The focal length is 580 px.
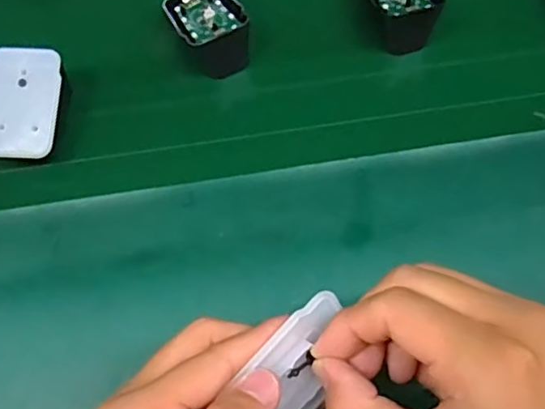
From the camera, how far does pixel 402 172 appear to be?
0.355m

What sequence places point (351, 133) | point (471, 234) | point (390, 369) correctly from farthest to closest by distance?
point (351, 133), point (471, 234), point (390, 369)

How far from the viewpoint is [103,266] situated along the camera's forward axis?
34.4cm

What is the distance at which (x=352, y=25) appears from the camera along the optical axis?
425 mm

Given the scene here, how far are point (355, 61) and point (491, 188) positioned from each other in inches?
5.25

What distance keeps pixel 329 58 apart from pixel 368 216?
0.436ft

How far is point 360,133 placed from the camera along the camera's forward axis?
37.7 cm

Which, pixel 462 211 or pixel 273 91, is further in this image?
pixel 273 91

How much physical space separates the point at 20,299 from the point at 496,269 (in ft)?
0.902

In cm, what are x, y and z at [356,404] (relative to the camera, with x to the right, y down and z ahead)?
(3.2, 7.5, 22.0)

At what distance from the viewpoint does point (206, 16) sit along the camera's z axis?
392 millimetres

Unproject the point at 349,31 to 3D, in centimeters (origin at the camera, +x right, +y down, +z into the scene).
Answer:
(5.7, -12.7, 42.4)

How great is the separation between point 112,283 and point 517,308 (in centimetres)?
22.3

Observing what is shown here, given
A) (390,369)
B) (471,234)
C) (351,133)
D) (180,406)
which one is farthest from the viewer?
(351,133)

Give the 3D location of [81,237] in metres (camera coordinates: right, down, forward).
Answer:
(-0.115, 0.020, 0.353)

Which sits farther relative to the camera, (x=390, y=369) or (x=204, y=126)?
(x=204, y=126)

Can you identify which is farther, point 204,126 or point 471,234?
point 204,126

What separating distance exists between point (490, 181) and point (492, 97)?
0.228 feet

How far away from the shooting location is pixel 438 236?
34.0 centimetres

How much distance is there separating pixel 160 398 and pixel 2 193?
21.5 centimetres

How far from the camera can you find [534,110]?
1.237 ft

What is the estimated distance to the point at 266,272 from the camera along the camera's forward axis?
13.22 inches

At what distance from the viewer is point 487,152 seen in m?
0.356
